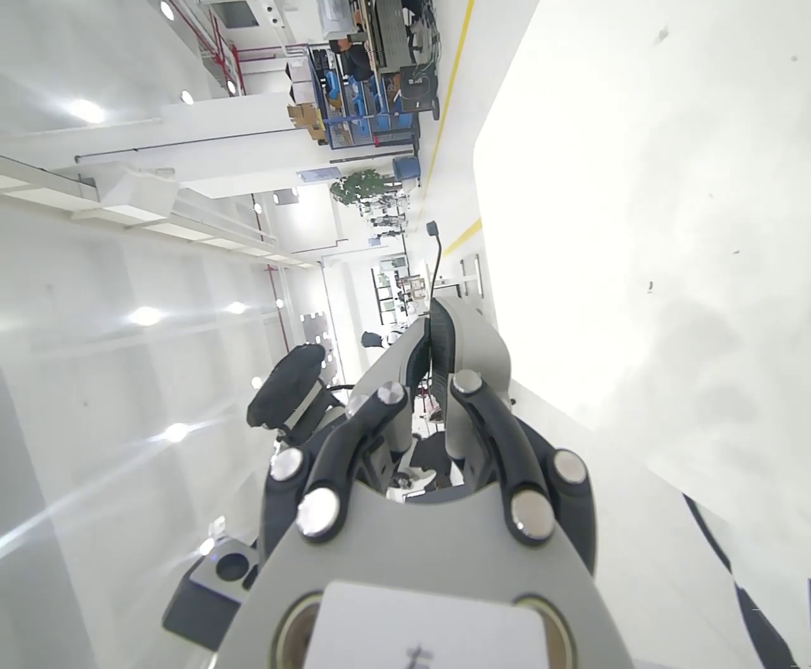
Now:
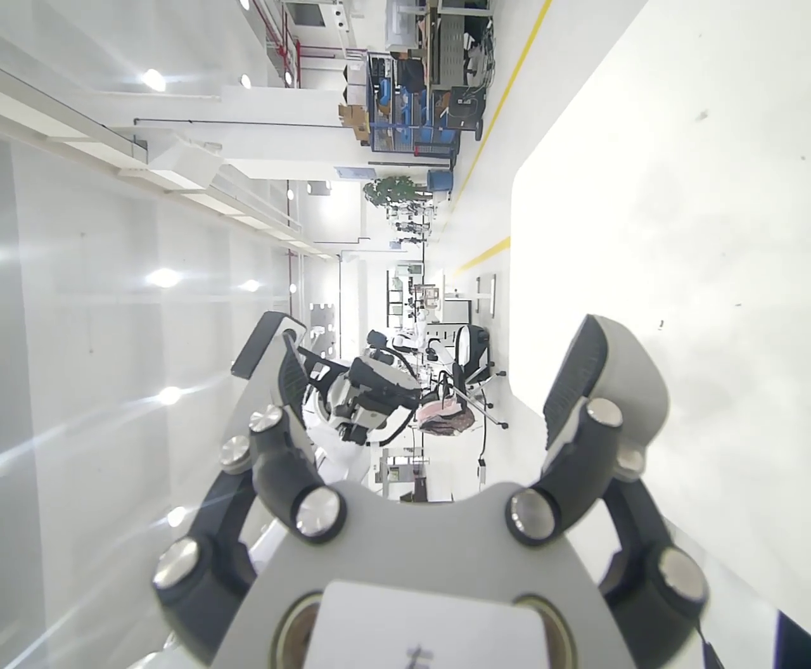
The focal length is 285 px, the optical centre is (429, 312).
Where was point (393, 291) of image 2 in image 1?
[381, 288]
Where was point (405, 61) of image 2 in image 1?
[347, 50]
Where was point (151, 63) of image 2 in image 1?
[81, 94]
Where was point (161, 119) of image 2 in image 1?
[105, 153]
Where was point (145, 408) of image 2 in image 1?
[153, 449]
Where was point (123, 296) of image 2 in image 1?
[106, 343]
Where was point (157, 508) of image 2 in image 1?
[188, 543]
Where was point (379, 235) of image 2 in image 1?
[357, 234]
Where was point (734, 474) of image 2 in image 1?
[756, 443]
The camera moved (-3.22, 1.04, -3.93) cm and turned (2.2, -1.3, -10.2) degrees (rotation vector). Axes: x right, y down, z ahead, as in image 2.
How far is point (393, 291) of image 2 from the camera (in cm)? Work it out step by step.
Same point in image 1: (381, 288)
Lens distortion: small
Corrected for the turn = (381, 288) rotated by (-2.2, 1.3, 10.2) degrees = (392, 292)
Shift in x = 392 - 393 = -1 px, too small to triangulate
Depth ≈ 730.3 cm
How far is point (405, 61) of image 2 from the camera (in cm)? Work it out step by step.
Same point in image 1: (347, 50)
Lens distortion: small
Corrected for the turn = (347, 50) rotated by (-2.2, 1.3, 10.2) degrees = (401, 61)
Shift in x = 401 - 405 = -4 px, too small to triangulate
Depth ≈ 391.7 cm
